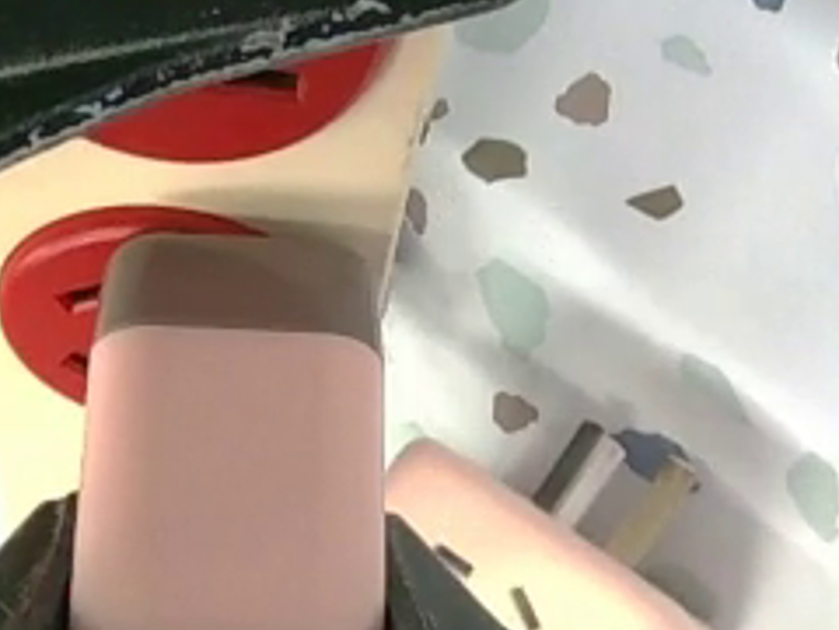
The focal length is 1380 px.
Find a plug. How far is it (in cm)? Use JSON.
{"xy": [214, 435], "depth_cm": 11.9}
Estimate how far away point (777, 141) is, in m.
0.21
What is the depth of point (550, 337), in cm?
25.5
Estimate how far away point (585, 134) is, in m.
0.23
